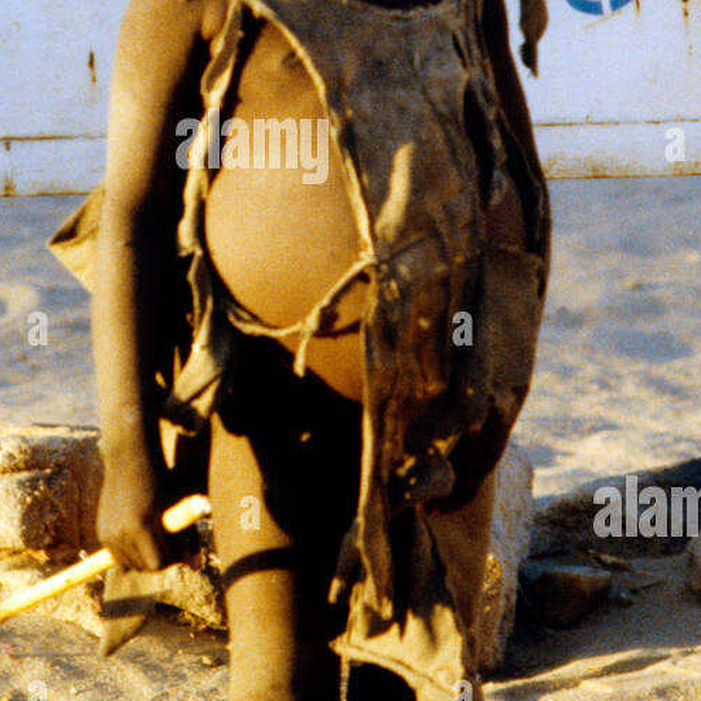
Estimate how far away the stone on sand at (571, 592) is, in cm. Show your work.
Endpoints: (519, 586), (612, 586)
Actual size ≈ 19.1 cm
Size in the image = 612 - 519 = 93 px
Focal length ≈ 2140 px
Depth = focal length × actual size / size in the image = 2140 × 19.1 / 93 = 439.5 cm
